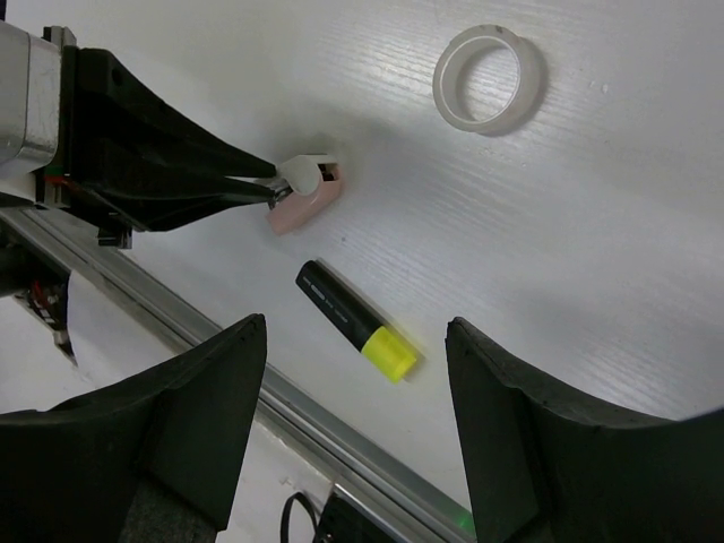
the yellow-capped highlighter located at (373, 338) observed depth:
11.7 in
